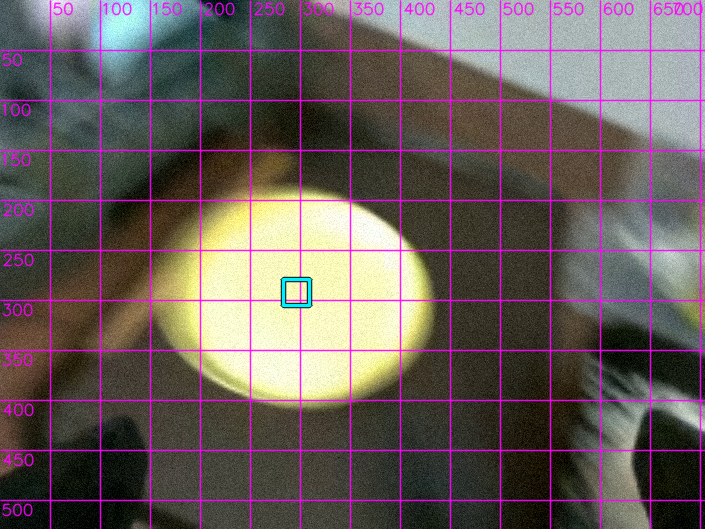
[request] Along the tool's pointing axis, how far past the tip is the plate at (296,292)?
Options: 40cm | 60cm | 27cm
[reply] 27cm
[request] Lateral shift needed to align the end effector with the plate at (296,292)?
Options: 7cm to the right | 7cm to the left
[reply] 7cm to the left
